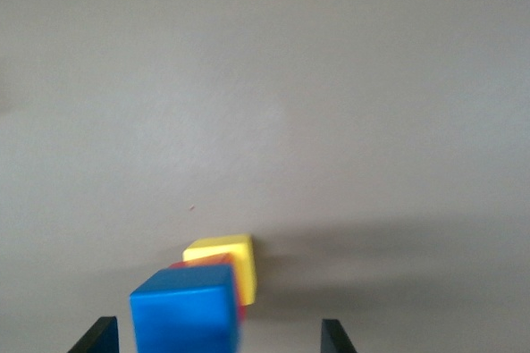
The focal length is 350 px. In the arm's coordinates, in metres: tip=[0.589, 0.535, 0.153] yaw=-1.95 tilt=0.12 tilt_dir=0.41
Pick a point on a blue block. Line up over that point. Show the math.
Blue block: pixel (183, 308)
Going straight down, the gripper lands at: (223, 328)
Gap right in the image: about -0.017 m
Gap up in the image: about 0.011 m
Image right, in the arm's axes = (cos(yaw), sin(yaw)) = (cos(-1.95), sin(-1.95)) = (-0.370, -0.929)
Image up, in the arm's axes = (-sin(yaw), cos(yaw)) = (0.929, -0.370)
Move = gap right * image right + gap up * image up = -0.017 * (-0.370, -0.929) + 0.011 * (0.929, -0.370) = (0.017, 0.012) m
New position = tip + move = (0.589, 0.535) + (0.017, 0.012) = (0.606, 0.547) m
Distance to move = sqrt(0.017^2 + 0.012^2) = 0.021 m
Already lined up (within 0.02 m)? 0.021 >= 0.02, so no
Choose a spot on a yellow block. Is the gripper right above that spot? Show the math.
Yellow block: pixel (235, 245)
Going straight down, the gripper lands at: (223, 328)
Gap right in the image: about -0.006 m, ignoring height (the point only appears right of the landing spot because of the viewpoint)
Gap up in the image: about 0.022 m
Image right, in the arm's axes = (cos(yaw), sin(yaw)) = (cos(-1.95), sin(-1.95)) = (-0.370, -0.929)
Image up, in the arm's axes = (-sin(yaw), cos(yaw)) = (0.929, -0.370)
Move = gap right * image right + gap up * image up = -0.006 * (-0.370, -0.929) + 0.022 * (0.929, -0.370) = (0.023, -0.003) m
New position = tip + move = (0.589, 0.535) + (0.023, -0.003) = (0.612, 0.532) m
Distance to move = sqrt(0.023^2 + (-0.003)^2) = 0.023 m
Lined up (within 0.02 m)? 0.023 >= 0.02, so no
